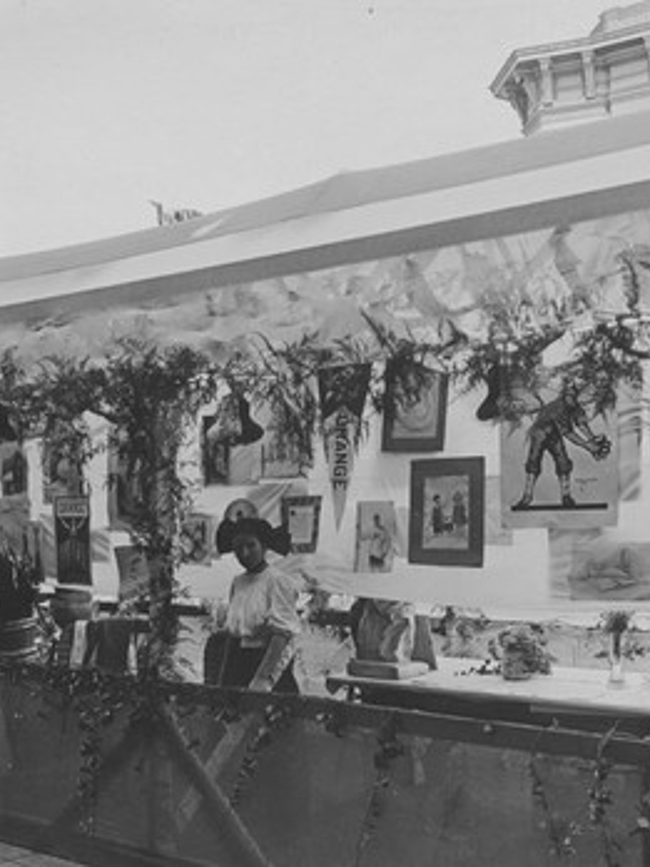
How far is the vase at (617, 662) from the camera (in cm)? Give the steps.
Edges: (617, 632), (617, 685)
True size ≈ 31.7 cm
Apparent size = 685 - 632 = 53 px
Focal length ≈ 1040 px
Depth = focal length · true size / apparent size = 1040 · 31.7 / 53 = 622.0 cm
